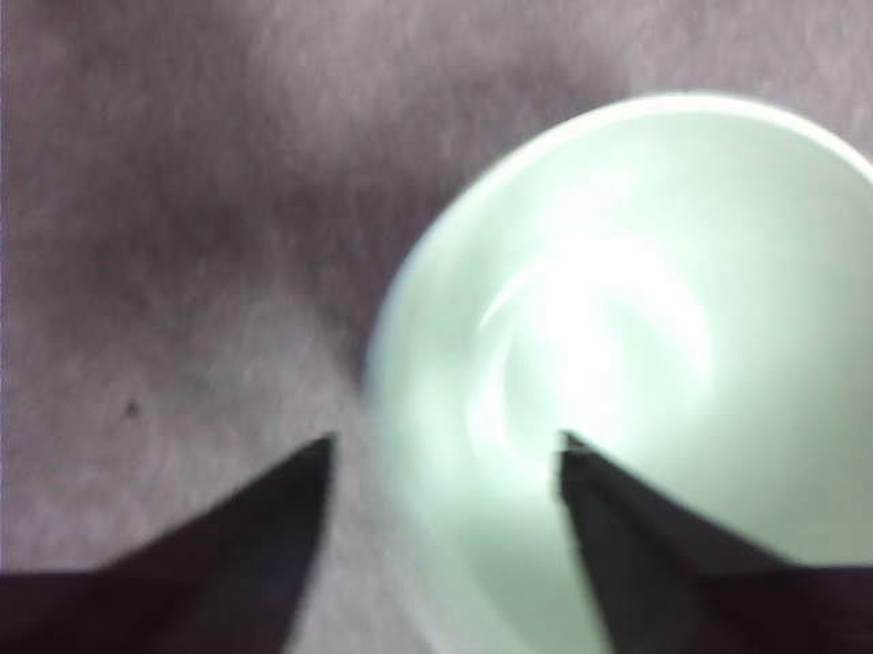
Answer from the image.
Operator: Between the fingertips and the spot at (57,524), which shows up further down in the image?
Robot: the spot at (57,524)
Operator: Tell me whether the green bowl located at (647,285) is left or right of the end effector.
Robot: right
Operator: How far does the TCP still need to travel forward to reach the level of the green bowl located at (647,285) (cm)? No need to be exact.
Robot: 9
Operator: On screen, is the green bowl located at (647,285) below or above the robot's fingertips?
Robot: above
